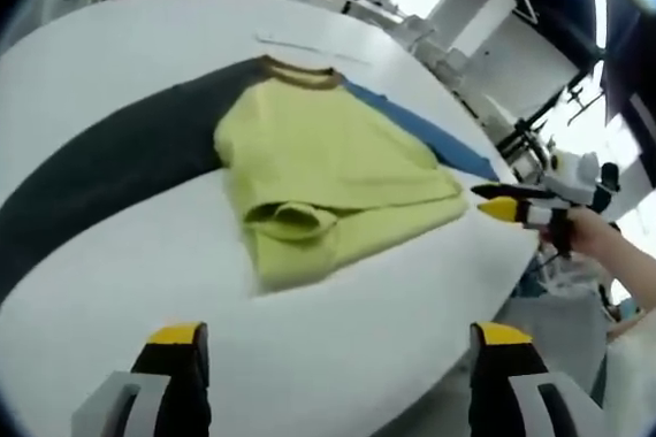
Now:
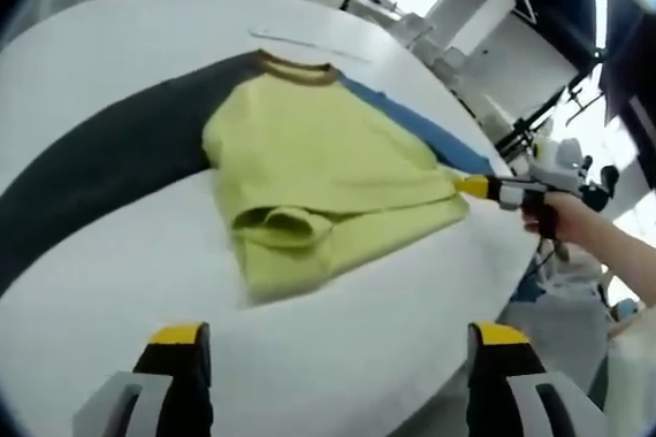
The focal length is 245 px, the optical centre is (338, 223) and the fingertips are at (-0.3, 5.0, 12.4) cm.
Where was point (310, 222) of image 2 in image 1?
[316, 216]
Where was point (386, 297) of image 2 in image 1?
[388, 288]
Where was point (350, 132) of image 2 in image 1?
[353, 134]
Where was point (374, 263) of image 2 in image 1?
[378, 256]
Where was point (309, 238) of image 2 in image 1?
[315, 230]
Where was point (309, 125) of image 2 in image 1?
[314, 128]
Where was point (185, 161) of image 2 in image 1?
[198, 161]
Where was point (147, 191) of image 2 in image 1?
[160, 189]
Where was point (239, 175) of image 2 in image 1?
[250, 173]
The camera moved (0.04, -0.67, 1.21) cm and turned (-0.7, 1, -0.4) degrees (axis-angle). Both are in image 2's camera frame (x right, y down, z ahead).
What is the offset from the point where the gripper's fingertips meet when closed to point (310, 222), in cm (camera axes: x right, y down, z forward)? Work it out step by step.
Match in image 1: (316, 216)
Lens distortion: small
Without the rotation = (316, 216) rotated by (0.7, -1, 0.4) degrees = (312, 213)
Shift in y = 213 - 222 = -9 px, too small to triangulate
Estimated depth ≈ 15.5 cm
Right of the camera = (x - centre x) * depth / focal length = (310 - 338) * 15.5 / 245 = -1.8 cm
Down from the camera = (y - centre y) * depth / focal length = (222 - 223) * 15.5 / 245 = -0.1 cm
Offset = (right, down, depth) - fingertips = (-1.8, -0.1, 15.5) - (-0.3, 5.0, 12.4) = (-1.5, -5.1, 3.1) cm
If I closed now, would that point be between the fingertips? no
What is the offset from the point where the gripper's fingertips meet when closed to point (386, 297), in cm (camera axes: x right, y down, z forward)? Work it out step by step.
Match in image 1: (388, 288)
Lens distortion: small
Without the rotation = (388, 288) rotated by (0.7, -1, 0.4) degrees = (383, 285)
Shift in y = 285 - 297 = -12 px
Pixels from centre = 285 - 223 = 62 px
Depth = (focal length * move down - pixels from centre * move ahead) / shift = (245 * (-0.67) - 62 * 1.21) / (-12) = (-164.15 - 75.02) / (-12) = -239.17 / (-12) = 19.9 cm
Right of the camera ≈ 4.1 cm
Down from the camera ≈ 6.3 cm
Offset = (right, down, depth) - fingertips = (4.1, 6.3, 19.9) - (-0.3, 5.0, 12.4) = (4.4, 1.3, 7.5) cm
If I closed now, would that point be between the fingertips? no
